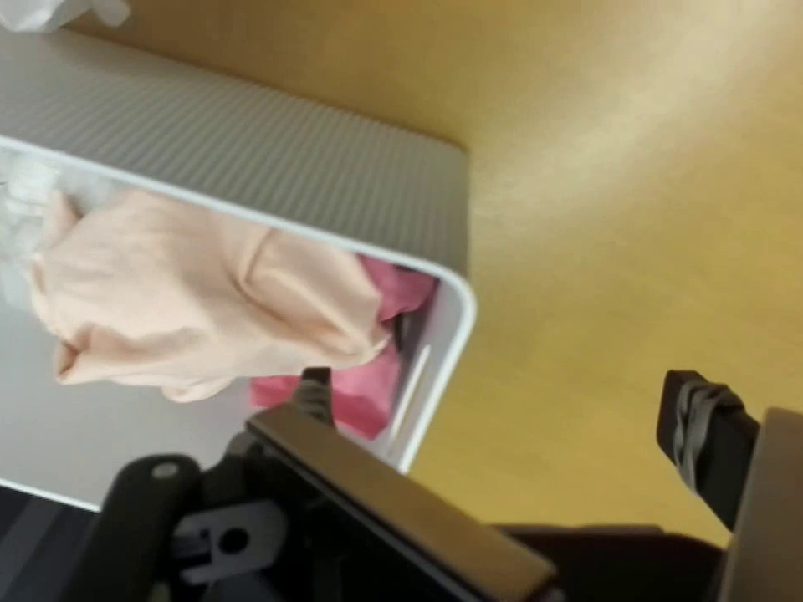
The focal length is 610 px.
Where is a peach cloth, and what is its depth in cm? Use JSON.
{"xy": [191, 299], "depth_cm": 34.6}
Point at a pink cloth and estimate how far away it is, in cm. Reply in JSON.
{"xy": [363, 383], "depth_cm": 42.9}
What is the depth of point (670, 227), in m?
0.42
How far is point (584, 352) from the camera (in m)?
0.49
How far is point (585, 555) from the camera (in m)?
0.09
